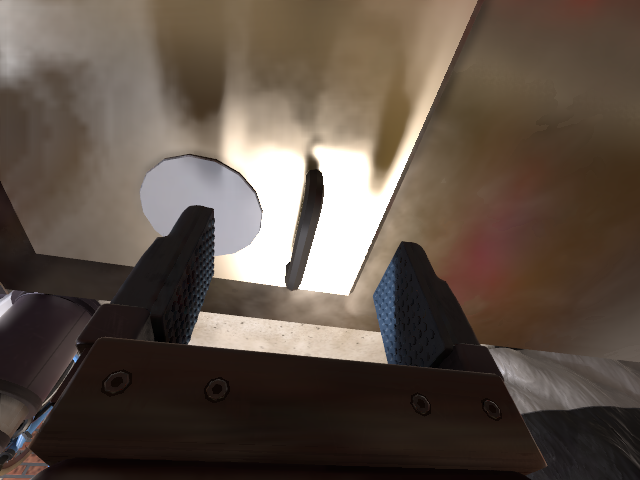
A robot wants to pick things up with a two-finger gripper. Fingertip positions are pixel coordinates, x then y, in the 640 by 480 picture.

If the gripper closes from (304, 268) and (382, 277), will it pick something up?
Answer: No

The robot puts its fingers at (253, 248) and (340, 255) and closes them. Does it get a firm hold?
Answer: Yes

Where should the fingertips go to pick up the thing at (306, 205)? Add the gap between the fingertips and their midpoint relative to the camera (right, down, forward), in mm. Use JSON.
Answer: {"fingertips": [[275, 224], [328, 233]], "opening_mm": 33, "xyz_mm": [-11, -6, 175]}

